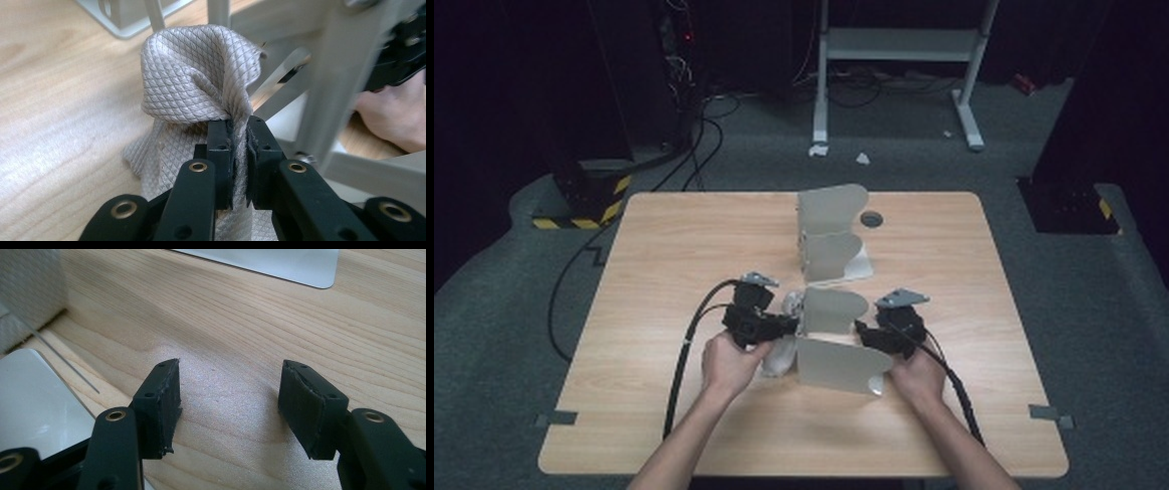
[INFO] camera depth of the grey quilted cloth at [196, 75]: 10.1 cm
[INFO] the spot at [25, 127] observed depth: 14.4 cm
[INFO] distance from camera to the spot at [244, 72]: 9.0 cm
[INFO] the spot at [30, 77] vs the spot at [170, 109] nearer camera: The spot at [170, 109]
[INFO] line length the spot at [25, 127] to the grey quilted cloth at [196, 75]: 12.7 cm
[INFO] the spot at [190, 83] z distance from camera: 10.0 cm
